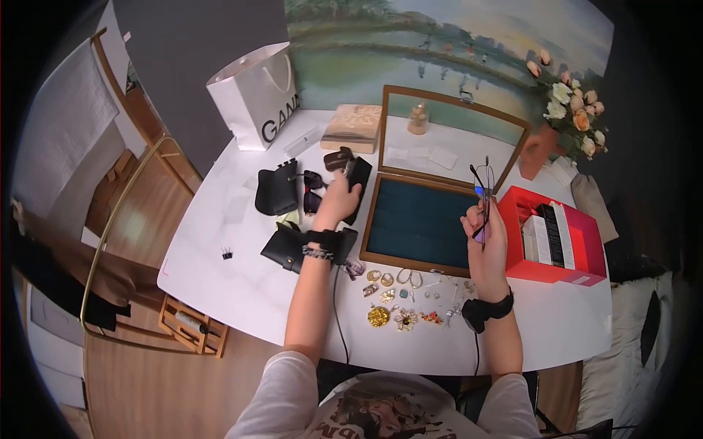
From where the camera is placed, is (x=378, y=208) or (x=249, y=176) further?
(x=249, y=176)

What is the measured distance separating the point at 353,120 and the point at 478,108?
0.449 m

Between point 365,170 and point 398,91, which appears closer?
point 398,91

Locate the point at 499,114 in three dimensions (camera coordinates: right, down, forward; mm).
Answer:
(315, -251, 363)

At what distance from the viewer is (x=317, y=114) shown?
2.654ft

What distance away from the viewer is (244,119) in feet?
1.986

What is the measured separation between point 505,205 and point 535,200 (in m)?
0.118

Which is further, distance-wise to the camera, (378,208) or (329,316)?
(378,208)

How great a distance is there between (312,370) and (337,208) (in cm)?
28.7

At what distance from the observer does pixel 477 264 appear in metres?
0.307

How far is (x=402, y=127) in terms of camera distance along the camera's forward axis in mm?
769

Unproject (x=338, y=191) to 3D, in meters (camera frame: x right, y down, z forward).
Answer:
(-0.029, -0.071, 0.412)

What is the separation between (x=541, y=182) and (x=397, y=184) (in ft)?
1.901

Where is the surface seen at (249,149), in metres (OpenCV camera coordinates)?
(-0.380, -0.294, 0.719)

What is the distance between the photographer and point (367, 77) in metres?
0.675

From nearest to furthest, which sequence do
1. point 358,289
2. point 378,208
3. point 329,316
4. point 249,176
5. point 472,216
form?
point 472,216
point 329,316
point 358,289
point 378,208
point 249,176

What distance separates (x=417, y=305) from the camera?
461 millimetres

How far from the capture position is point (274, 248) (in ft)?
1.670

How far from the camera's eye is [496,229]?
0.916 ft

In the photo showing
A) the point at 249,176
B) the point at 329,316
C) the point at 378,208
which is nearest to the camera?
the point at 329,316

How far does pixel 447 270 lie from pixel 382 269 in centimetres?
15.0

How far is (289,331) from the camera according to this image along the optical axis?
367mm

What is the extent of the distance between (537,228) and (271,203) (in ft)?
2.298
